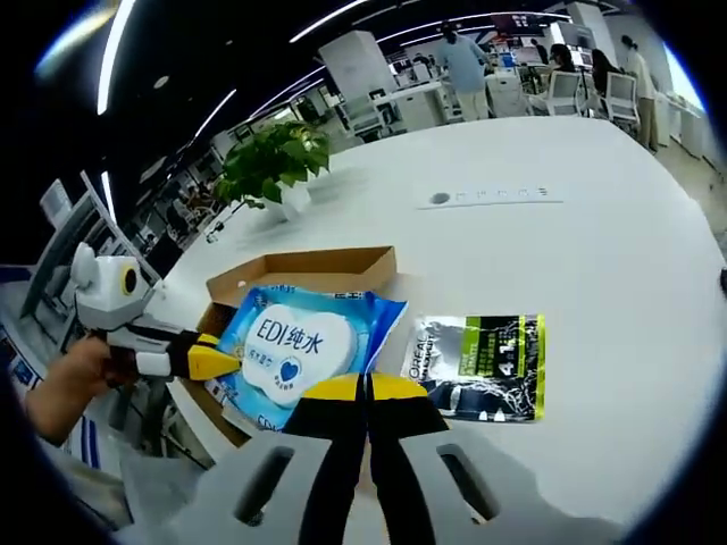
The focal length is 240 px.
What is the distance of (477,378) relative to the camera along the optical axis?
20.5cm

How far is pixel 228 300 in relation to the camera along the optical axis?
359 mm

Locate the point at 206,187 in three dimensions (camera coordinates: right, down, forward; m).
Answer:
(-3.956, -2.011, 4.786)

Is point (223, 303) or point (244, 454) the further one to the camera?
point (223, 303)

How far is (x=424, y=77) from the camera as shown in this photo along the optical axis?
368.1 cm

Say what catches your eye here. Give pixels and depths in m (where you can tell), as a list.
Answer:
- pack (298, 344): 0.154 m
- bare white table (592, 228)

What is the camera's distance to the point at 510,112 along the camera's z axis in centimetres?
187.1

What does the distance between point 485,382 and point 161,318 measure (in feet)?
3.71

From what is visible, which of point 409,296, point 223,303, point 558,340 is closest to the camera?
point 558,340

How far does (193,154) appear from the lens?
4562 millimetres

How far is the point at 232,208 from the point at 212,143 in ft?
17.66

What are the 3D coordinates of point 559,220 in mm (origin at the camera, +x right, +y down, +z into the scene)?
(308, -75, 281)

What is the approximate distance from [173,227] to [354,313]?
6.49 m

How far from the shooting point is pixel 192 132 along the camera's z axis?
160.25 inches

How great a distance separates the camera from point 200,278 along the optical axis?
2.512 feet

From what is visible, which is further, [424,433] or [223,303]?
[223,303]

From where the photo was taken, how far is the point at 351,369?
0.432 ft

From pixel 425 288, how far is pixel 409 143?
2.180ft
